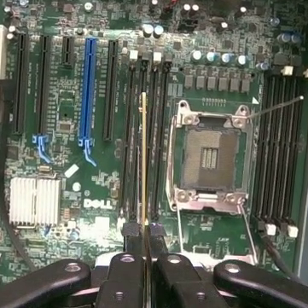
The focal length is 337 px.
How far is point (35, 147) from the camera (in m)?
0.31
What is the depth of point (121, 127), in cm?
31.1
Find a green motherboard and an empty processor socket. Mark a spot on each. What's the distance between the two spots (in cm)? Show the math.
Green motherboard: at (64, 169), depth ≈ 31.3 cm
Empty processor socket: at (208, 156), depth ≈ 31.2 cm
Difference across the image ≈ 13.4 cm
Depth difference = 31.3 - 31.2 = 0.1 cm
Straight-line distance = sqrt(difference across the image^2 + depth difference^2) = sqrt(13.4^2 + 0.1^2) = 13.4 cm
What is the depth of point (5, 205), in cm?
31.2
